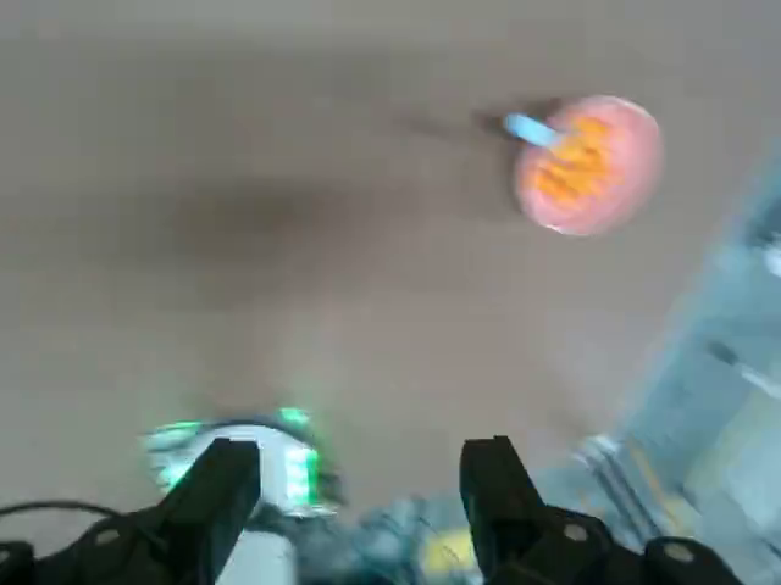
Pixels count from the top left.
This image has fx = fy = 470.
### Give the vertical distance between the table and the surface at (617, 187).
0.031 meters

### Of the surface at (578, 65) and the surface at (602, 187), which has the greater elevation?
the surface at (602, 187)

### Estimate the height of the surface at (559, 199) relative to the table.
0.024 meters

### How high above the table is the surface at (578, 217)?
0.037 meters

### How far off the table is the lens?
0.441 meters

